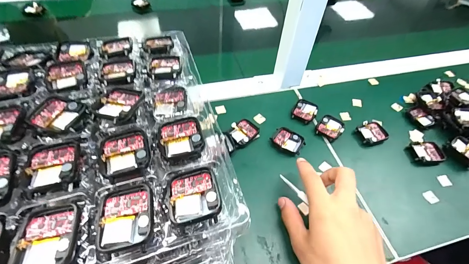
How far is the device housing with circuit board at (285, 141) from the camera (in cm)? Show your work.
Edge pixels: (271, 136), (299, 153)
True size ~ 4.9 cm
Apparent size = sqrt((299 - 271)**2 + (153 - 136)**2) = 33 px
Focal length ~ 250 px
Depth = focal length * true size / apparent size = 250 * 4.9 / 33 = 37.1 cm
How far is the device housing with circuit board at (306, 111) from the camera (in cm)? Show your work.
Edge pixels: (294, 106), (316, 116)
True size ~ 4.0 cm
Apparent size = sqrt((316 - 294)**2 + (116 - 106)**2) = 24 px
Depth = focal length * true size / apparent size = 250 * 4.0 / 24 = 41.7 cm
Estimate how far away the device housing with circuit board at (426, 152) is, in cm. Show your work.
Edge pixels: (410, 144), (445, 159)
True size ~ 5.8 cm
Apparent size = sqrt((445 - 410)**2 + (159 - 144)**2) = 38 px
Depth = focal length * true size / apparent size = 250 * 5.8 / 38 = 38.2 cm
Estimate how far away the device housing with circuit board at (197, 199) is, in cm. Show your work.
Edge pixels: (168, 205), (217, 191)
True size ~ 3.8 cm
Apparent size = sqrt((217 - 168)**2 + (205 - 191)**2) = 51 px
Depth = focal length * true size / apparent size = 250 * 3.8 / 51 = 18.6 cm
